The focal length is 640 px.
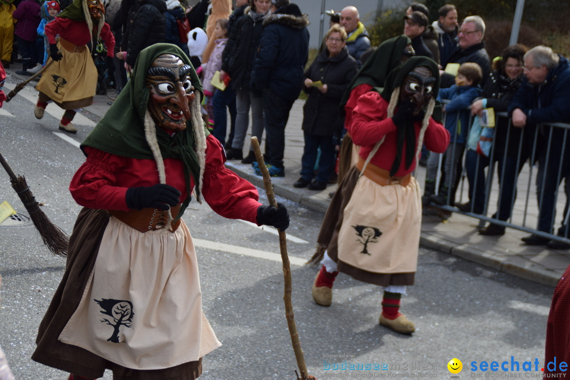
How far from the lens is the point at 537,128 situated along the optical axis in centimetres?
617

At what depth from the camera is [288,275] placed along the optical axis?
9.11ft

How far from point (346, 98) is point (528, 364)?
257 cm

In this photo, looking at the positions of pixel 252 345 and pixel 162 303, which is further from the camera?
pixel 252 345

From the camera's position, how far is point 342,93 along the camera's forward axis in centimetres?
720

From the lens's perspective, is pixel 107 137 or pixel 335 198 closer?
pixel 107 137

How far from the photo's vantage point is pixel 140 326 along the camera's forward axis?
2.75 meters

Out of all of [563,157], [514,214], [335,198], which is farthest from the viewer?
[514,214]

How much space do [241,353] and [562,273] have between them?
3151 millimetres

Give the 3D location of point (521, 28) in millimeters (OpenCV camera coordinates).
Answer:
(5547, -3787, 14961)

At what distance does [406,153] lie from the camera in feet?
14.3

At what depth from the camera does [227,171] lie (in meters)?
3.09

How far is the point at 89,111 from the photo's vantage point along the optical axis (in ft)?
35.0

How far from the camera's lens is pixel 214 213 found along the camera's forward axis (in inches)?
256

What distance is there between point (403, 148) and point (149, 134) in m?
2.11

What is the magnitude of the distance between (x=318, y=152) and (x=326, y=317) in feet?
13.7

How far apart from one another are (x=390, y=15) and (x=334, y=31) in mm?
10934

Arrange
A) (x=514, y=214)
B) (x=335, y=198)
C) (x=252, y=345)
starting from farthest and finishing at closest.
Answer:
(x=514, y=214)
(x=335, y=198)
(x=252, y=345)

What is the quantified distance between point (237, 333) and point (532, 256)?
10.7 ft

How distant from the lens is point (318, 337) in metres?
4.23

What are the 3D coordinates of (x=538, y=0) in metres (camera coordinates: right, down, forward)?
(6.51, -4.87, 16.39)

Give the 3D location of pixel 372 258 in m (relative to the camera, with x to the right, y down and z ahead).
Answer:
(0.59, 0.47, 4.32)
